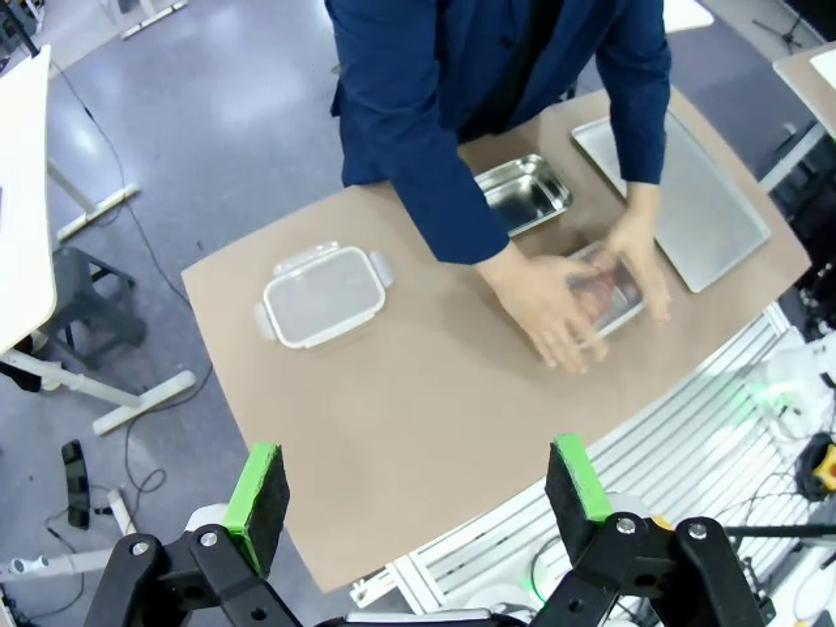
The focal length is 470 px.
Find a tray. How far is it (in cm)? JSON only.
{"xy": [520, 188], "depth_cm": 84.6}
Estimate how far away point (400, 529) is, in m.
0.655
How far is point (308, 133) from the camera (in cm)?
199.0
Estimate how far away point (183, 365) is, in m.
1.660
